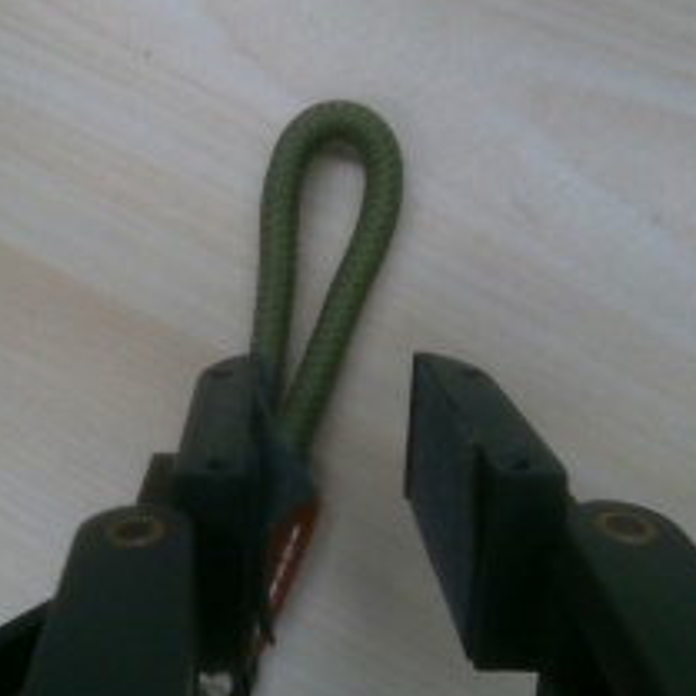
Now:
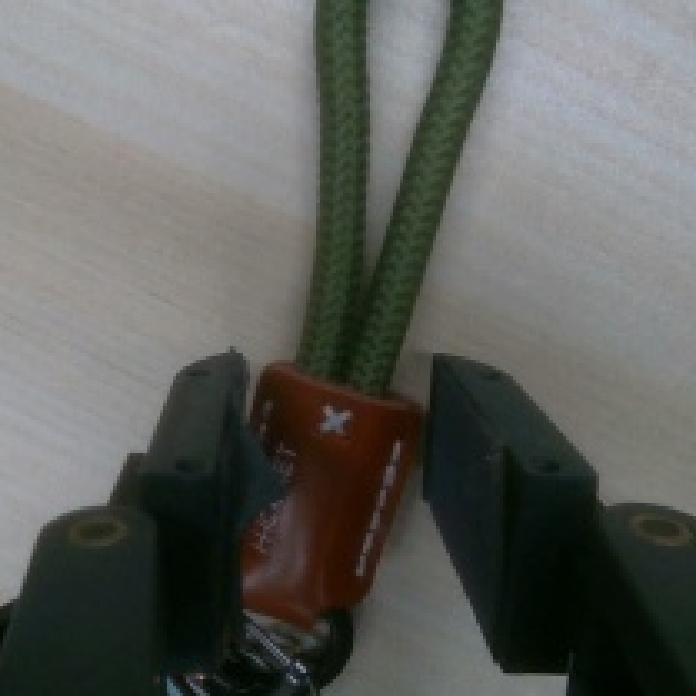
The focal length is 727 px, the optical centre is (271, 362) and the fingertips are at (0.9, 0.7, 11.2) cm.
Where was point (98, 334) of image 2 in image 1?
[66, 437]
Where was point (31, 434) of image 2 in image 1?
[10, 516]
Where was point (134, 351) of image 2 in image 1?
[93, 450]
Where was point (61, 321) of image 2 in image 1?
[38, 425]
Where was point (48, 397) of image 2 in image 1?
[24, 486]
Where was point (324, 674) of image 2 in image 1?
out of view
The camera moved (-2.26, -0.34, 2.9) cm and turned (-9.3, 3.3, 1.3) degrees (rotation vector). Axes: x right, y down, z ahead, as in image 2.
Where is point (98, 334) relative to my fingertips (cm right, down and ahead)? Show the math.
In image 1: (66, 437)
Lens distortion: small
With the camera's turn undone = (66, 437) rotated by (9.3, -3.3, -1.3) degrees = (21, 324)
Disparity in x = 21 - 98 = -77 px
Pixels from centre = 21 - 271 = -250 px
Depth = (focal length * move right - pixels from centre * move ahead) / disparity = (727 * (-2.26) - (-250) * 2.9) / (-77) = (-1643.02 - (-725)) / (-77) = -918.02 / (-77) = 11.9 cm
Right of the camera = (x - centre x) * depth / focal length = (98 - 271) * 11.9 / 727 = -2.8 cm
Down from the camera = (y - centre y) * depth / focal length = (334 - 362) * 11.9 / 727 = -0.5 cm
Offset = (right, down, depth) - fingertips = (-2.8, -0.5, 11.9) - (0.9, 0.7, 11.2) = (-3.7, -1.2, 0.7) cm
Between the fingers? maybe
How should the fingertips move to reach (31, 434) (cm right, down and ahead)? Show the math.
In image 1: (10, 516)
Lens distortion: small
With the camera's turn undone = (10, 516) rotated by (9.3, -3.3, -1.3) degrees = (-30, 404)
Disparity in x = -30 - 31 = -61 px
Pixels from centre = -30 - 271 = -301 px
Depth = (focal length * move right - pixels from centre * move ahead) / disparity = (727 * (-2.26) - (-301) * 2.9) / (-61) = (-1643.02 - (-872.9)) / (-61) = -770.12 / (-61) = 12.6 cm
Right of the camera = (x - centre x) * depth / focal length = (31 - 271) * 12.6 / 727 = -4.2 cm
Down from the camera = (y - centre y) * depth / focal length = (434 - 362) * 12.6 / 727 = 1.2 cm
Offset = (right, down, depth) - fingertips = (-4.2, 1.2, 12.6) - (0.9, 0.7, 11.2) = (-5.1, 0.5, 1.4) cm
Between the fingers? no
